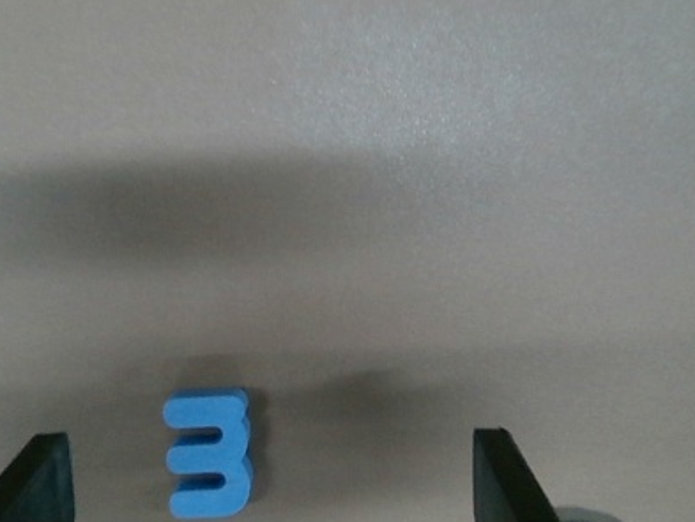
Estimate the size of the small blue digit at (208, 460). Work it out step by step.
True size: about 3.8 cm
Edges: (204, 390), (213, 518)
Apparent size = sqrt((213 - 204)^2 + (518 - 390)^2) = 128 px
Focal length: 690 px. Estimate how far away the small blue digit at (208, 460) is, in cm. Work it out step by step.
Distance from the camera = focal length * true size / apparent size = 690 * 3.8 / 128 = 20.5 cm
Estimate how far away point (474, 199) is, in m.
0.202
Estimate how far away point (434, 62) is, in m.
0.200
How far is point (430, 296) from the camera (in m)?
0.204
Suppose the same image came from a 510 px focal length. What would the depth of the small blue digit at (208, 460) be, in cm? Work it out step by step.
Distance from the camera = focal length * true size / apparent size = 510 * 3.8 / 128 = 15.1 cm
